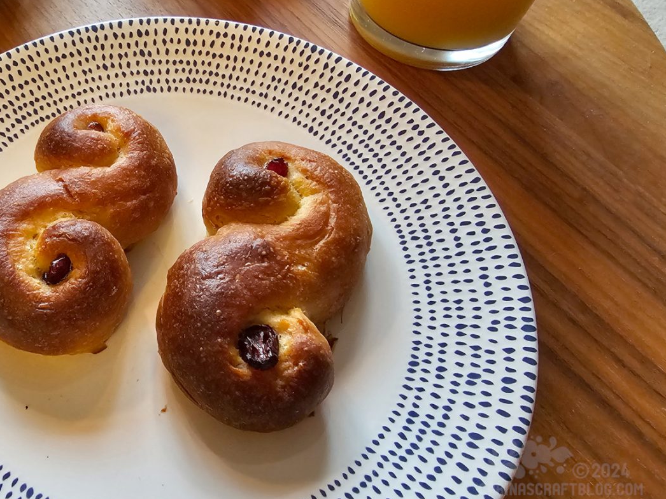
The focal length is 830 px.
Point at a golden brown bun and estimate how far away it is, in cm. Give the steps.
Location: (263, 285)
Opposite edges: (225, 422), (302, 147)
Size in the image = √((302 − 225)² + (422 − 147)²) = 286 px
Real size ≈ 10.0 cm
Depth = focal length × real size / size in the image = 830 × 10.0 / 286 = 29.0 cm
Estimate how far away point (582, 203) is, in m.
0.348
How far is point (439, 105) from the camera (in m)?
0.378
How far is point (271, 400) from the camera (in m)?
0.271
